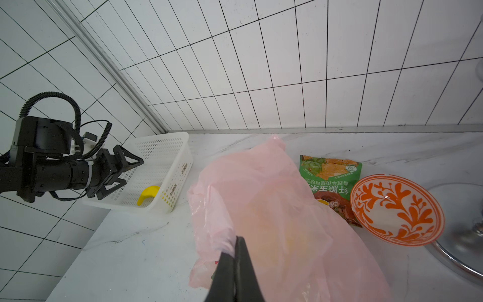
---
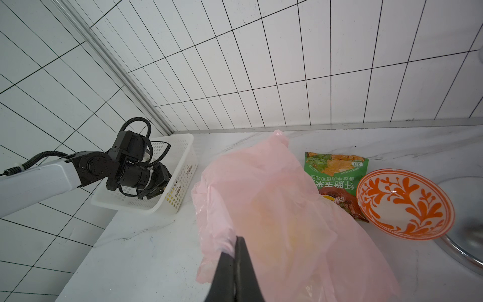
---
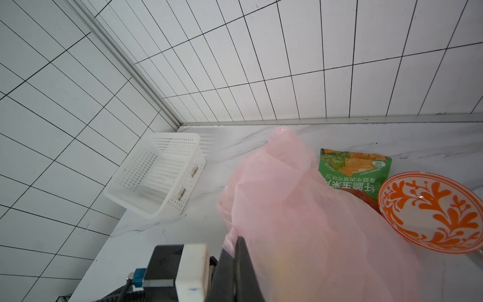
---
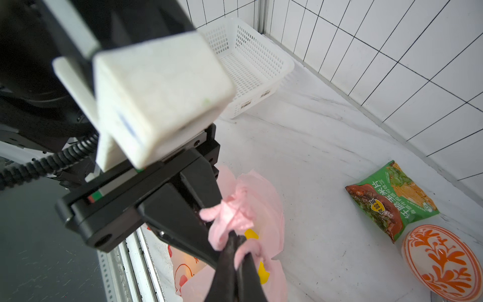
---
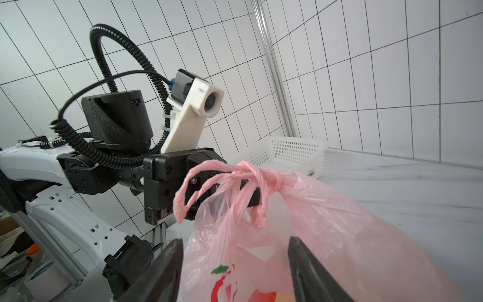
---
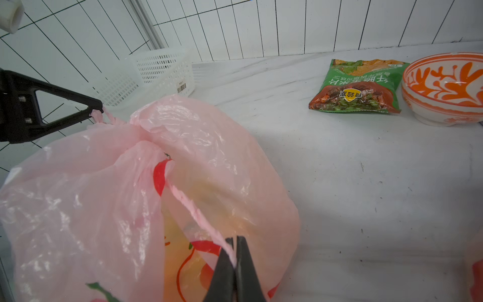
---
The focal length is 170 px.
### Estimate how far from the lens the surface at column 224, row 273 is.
0.068 meters, roughly.

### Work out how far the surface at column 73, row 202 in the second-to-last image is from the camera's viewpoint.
The depth is 0.352 meters.

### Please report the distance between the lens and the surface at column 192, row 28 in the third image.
About 0.467 meters.

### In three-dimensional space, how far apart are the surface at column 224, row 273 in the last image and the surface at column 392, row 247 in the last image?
I'd say 0.213 meters.

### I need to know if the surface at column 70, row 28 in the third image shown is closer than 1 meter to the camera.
Yes.

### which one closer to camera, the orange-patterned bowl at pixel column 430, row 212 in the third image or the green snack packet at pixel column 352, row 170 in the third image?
The orange-patterned bowl, by the look of it.

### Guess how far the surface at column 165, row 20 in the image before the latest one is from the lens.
About 0.610 meters from the camera.

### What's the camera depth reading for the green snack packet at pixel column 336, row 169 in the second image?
It's about 0.375 meters away.

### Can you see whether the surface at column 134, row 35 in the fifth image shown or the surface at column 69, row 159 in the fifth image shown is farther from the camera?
The surface at column 134, row 35 in the fifth image shown is the farther one.

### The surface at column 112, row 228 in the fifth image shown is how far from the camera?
0.365 meters or so.

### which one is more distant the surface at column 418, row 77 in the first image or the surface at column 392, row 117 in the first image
It would be the surface at column 392, row 117 in the first image.

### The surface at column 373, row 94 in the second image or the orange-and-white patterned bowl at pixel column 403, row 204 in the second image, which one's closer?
It looks like the orange-and-white patterned bowl at pixel column 403, row 204 in the second image is nearer.

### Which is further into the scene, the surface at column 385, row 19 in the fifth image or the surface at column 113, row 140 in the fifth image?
The surface at column 385, row 19 in the fifth image.

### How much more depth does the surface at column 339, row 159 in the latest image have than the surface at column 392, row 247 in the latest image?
0.077 meters.

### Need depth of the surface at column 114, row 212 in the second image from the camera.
Approximately 0.691 meters.

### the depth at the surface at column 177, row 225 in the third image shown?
The surface at column 177, row 225 in the third image shown sits about 0.508 meters away.

